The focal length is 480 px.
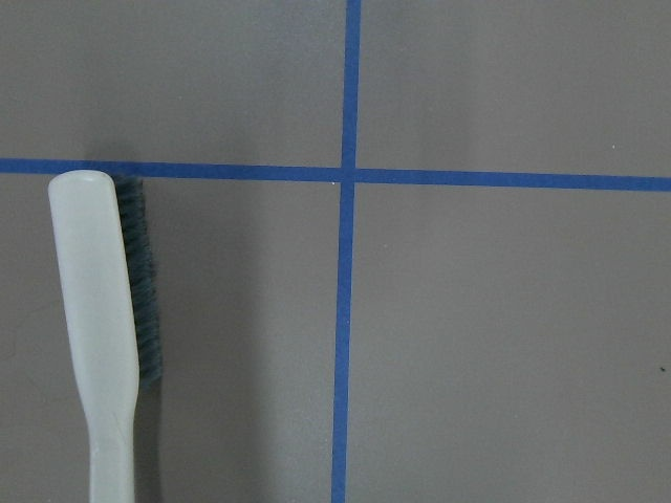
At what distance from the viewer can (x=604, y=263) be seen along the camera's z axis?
1.130ft

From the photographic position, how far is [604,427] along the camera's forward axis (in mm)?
350

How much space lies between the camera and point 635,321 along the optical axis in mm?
347

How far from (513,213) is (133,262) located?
26.5cm

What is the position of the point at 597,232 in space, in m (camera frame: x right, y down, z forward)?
(0.184, -0.013, 0.343)

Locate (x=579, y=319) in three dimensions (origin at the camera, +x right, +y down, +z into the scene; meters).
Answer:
(0.173, 0.049, 0.346)

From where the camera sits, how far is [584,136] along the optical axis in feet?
1.11

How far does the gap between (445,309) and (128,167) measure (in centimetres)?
24.1

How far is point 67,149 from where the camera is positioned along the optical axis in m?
0.33

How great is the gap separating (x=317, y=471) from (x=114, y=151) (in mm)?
264

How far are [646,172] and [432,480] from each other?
0.876 ft

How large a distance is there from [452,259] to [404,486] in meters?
0.17

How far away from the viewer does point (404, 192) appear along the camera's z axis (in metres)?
0.34

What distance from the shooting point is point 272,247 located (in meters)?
0.34

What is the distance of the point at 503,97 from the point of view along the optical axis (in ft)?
1.10

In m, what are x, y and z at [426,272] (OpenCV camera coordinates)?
(0.063, 0.016, 0.341)

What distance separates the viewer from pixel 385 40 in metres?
0.33

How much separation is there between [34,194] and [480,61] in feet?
1.05
